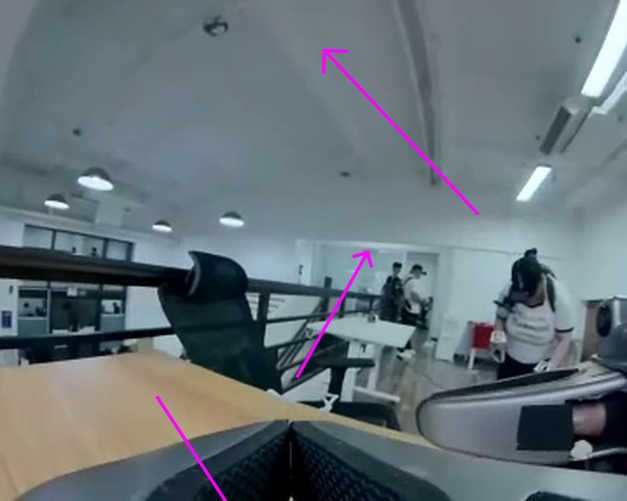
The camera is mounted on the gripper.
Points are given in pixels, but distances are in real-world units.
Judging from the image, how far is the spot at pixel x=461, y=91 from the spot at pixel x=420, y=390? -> about 3.54 m
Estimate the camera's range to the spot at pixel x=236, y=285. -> about 1.00 m
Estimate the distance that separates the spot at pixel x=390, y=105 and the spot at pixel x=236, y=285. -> about 3.34 m
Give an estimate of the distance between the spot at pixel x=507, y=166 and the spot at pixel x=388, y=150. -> about 2.04 m
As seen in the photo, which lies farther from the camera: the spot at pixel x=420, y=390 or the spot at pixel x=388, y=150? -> the spot at pixel x=388, y=150
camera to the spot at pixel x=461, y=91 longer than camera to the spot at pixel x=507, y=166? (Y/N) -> N
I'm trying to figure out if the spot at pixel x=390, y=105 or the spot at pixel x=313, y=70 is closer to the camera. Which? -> the spot at pixel x=313, y=70
